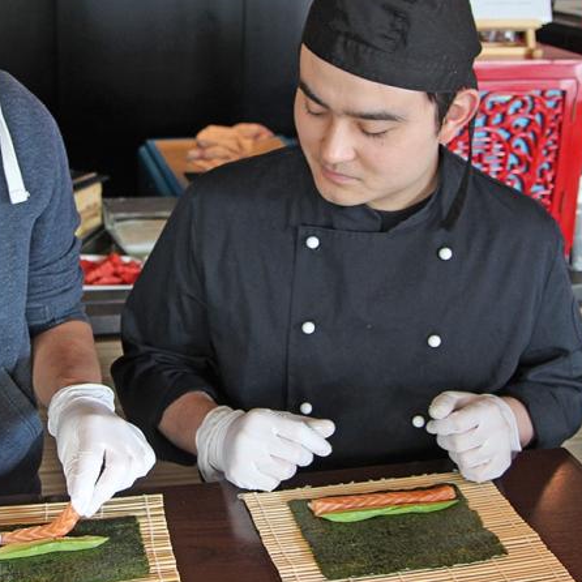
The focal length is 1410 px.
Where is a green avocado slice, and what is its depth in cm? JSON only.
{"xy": [390, 512], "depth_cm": 155.7}
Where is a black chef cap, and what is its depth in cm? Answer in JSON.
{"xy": [396, 25], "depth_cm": 161.8}
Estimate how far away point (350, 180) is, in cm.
168.1
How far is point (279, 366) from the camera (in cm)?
178.1
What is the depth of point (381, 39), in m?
1.618
